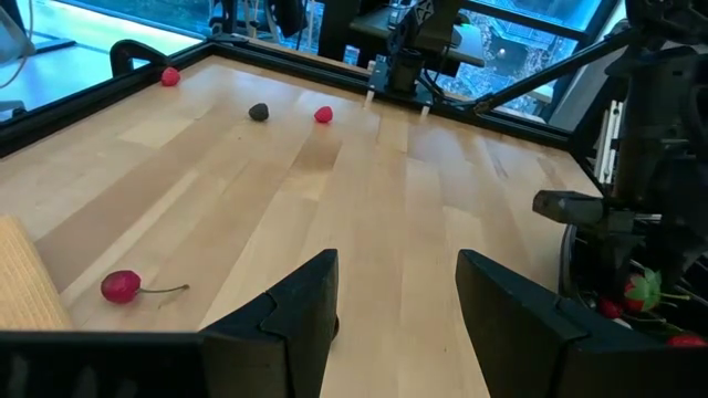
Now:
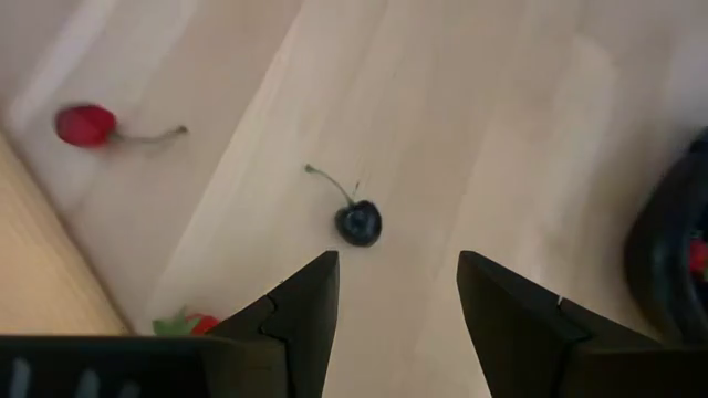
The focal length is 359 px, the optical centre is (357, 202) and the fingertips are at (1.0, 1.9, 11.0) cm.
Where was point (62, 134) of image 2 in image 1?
[107, 288]
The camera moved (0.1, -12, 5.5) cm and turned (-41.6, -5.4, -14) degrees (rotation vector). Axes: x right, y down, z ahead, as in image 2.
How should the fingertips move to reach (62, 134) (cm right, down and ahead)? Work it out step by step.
In image 1: (107, 288)
Lens distortion: small
Without the rotation = (107, 288) rotated by (41.6, 5.4, 14) degrees = (139, -55)
Parallax in y = -55 - 134 = -189 px
Pixels from centre = -55 - 202 = -257 px
Depth = (focal length · move down - pixels from centre · move ahead) / parallax = (359 · (-12) - (-257) · 5.5) / (-189) = (-4308 - (-1413.5)) / (-189) = -2894.5 / (-189) = 15.3 cm
Right of the camera ≈ -12.8 cm
Down from the camera ≈ -2.9 cm
Offset = (right, down, depth) - fingertips = (-12.8, -2.9, 15.3) - (1.0, 1.9, 11.0) = (-13.8, -4.8, 4.3) cm
Between the fingers? no
